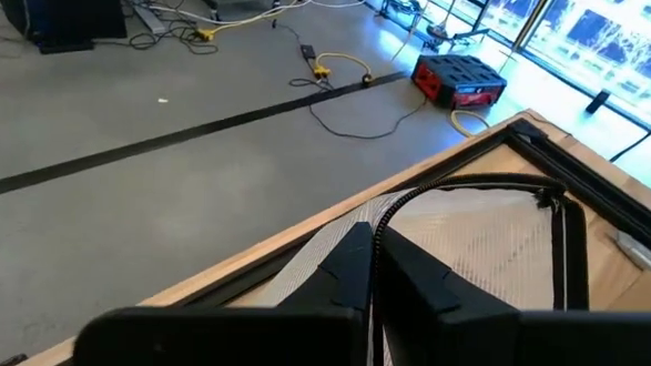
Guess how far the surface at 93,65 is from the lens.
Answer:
5.7ft
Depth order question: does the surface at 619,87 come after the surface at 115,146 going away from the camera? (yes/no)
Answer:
yes
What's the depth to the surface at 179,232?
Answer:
4.1ft
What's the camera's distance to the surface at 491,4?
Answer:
9.6ft
